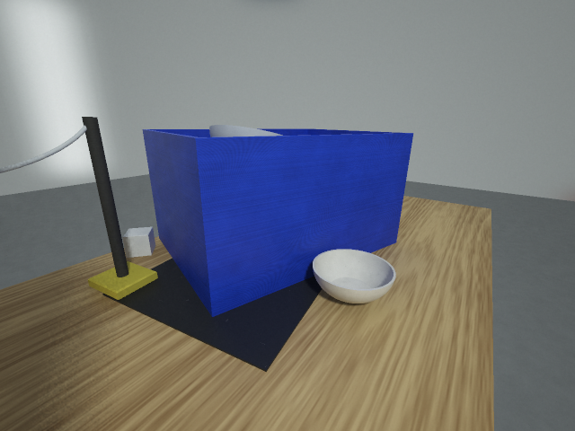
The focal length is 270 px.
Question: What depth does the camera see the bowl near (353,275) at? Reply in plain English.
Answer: From the lens, the bowl near (353,275) is about 43 cm away.

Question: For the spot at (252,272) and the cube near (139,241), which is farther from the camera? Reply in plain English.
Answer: Looking at the spot at (252,272) and the cube near (139,241), the one further back is the cube near (139,241).

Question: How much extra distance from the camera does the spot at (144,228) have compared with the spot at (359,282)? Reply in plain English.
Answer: Subtracting the depth of the spot at (359,282) from that of the spot at (144,228) gives 10 cm.

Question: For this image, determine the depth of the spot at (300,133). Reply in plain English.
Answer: The spot at (300,133) sits 71 cm from the camera.

